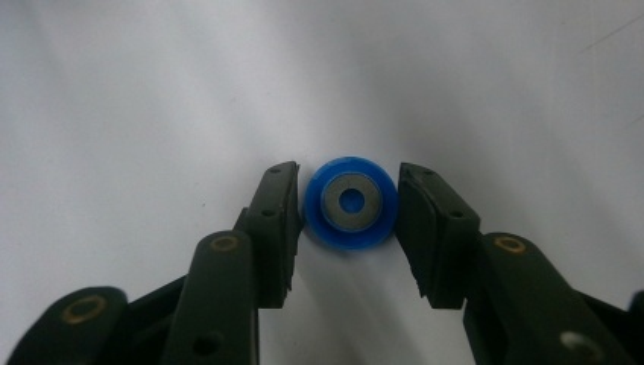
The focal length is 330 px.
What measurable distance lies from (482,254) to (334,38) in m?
0.090

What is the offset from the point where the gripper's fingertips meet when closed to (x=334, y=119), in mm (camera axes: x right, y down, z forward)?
(-4, -31, 3)

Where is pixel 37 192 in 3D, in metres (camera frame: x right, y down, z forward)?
(-0.095, 0.003, 0.109)

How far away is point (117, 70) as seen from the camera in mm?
117

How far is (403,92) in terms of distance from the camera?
0.117 metres

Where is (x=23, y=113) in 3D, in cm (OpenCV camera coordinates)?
(-10.3, -2.4, 11.3)

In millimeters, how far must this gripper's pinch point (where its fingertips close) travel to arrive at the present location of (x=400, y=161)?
24

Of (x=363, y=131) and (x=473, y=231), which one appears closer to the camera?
(x=473, y=231)

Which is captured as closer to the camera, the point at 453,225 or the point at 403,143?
the point at 453,225

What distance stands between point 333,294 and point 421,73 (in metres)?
0.082

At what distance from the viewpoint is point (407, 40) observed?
0.120 meters

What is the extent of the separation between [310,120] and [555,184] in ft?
0.285

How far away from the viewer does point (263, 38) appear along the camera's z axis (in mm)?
120

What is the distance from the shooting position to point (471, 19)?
12.2 centimetres

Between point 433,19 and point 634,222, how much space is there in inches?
3.88

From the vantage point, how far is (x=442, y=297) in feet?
0.249

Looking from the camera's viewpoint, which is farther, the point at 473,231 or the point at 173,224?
the point at 173,224

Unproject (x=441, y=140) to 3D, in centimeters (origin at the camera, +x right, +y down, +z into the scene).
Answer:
(4.2, -1.5, 11.4)

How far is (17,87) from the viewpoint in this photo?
115 millimetres

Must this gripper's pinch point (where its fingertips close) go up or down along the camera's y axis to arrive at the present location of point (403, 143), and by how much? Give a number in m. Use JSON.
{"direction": "up", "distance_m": 0.022}

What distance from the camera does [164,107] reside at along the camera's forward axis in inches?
4.52

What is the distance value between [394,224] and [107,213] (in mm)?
93

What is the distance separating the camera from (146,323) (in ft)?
0.202

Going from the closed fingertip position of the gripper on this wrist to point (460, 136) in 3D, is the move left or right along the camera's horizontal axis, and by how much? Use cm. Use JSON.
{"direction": "right", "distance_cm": 4.0}

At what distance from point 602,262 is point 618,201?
0.022 meters
